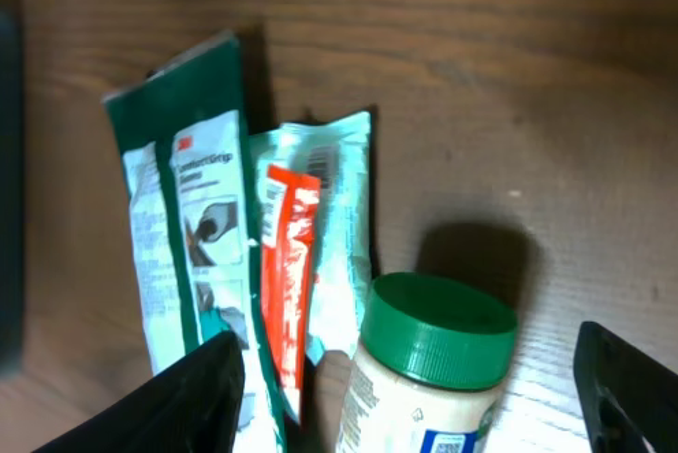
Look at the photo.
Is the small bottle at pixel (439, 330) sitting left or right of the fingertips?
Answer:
Right, no doubt.
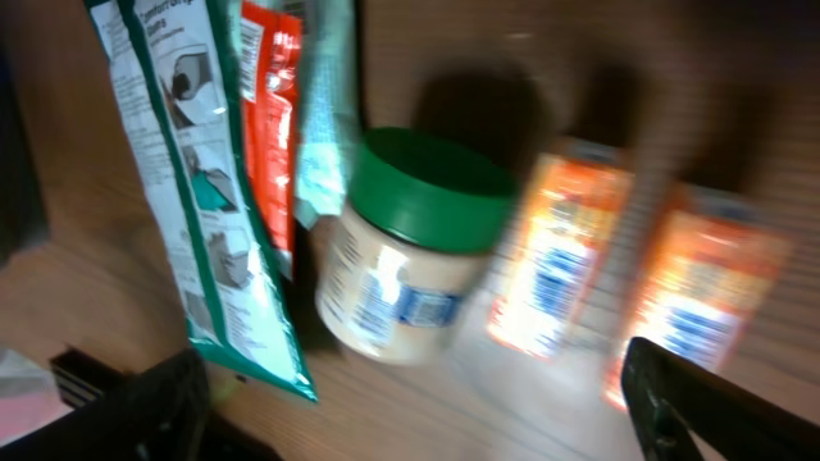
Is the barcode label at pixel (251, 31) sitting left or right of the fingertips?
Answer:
Left, no doubt.
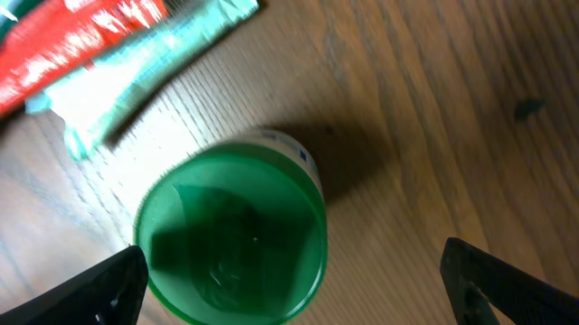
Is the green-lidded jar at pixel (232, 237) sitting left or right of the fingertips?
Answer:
Left, no doubt.
